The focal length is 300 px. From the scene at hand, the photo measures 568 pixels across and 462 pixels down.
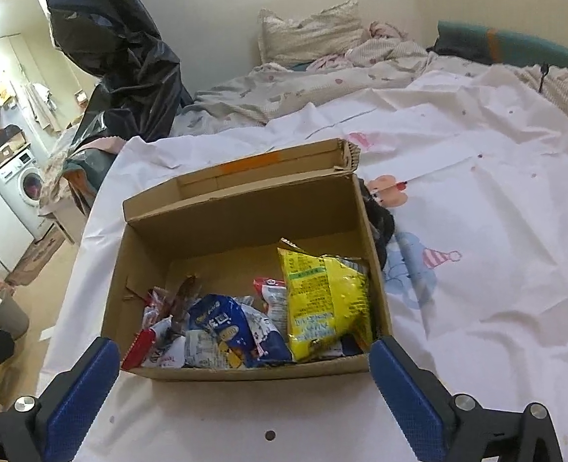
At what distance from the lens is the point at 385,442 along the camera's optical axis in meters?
0.209

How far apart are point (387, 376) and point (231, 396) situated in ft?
0.788

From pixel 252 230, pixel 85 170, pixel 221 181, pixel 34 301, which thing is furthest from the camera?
pixel 34 301

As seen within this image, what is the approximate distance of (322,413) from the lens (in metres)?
0.248

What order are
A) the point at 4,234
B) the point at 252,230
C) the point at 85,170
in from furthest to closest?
the point at 4,234 → the point at 85,170 → the point at 252,230

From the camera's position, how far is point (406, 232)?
0.399 meters

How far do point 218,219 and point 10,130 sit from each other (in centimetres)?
317.3

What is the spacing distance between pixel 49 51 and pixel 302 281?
411.7cm

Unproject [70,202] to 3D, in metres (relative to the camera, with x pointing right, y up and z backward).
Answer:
(-0.677, 0.104, -0.801)

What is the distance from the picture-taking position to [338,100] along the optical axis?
872mm

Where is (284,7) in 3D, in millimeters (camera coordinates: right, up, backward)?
(49, 1212, -1327)

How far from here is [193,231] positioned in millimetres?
368

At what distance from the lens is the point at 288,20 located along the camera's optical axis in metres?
1.319

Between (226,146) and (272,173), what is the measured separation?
1.321ft

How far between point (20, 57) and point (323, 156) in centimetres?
364.7

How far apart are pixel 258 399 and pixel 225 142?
0.735m

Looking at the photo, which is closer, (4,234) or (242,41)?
(242,41)

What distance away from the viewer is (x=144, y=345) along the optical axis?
0.235 m

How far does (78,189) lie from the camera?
58.1cm

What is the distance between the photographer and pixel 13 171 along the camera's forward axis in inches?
75.86

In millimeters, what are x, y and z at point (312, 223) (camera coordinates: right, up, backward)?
(35, 9, -369)

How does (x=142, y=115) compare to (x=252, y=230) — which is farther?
(x=142, y=115)

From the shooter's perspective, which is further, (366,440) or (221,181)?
(221,181)
